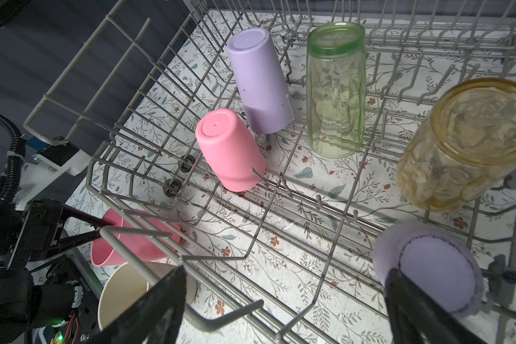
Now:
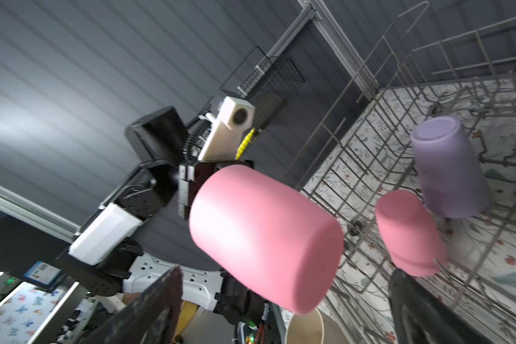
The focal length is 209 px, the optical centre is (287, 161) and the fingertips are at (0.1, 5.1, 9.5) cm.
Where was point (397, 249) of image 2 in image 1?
[222, 169]
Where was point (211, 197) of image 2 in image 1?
out of view
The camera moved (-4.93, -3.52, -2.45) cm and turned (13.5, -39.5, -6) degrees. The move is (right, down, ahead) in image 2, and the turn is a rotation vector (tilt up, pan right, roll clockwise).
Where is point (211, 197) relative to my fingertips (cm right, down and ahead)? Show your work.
Same point in image 1: out of view, so can't triangulate
Depth by eye ≈ 15.5 cm
Right of the camera ≈ -5.6 cm
Down from the camera ≈ 2.5 cm
From the fingertips = (right, down, depth) - fingertips = (-5.6, 2.5, 15.5) - (0.1, 5.1, 9.5) = (-5.7, -2.6, 6.0) cm
Between the fingers? no
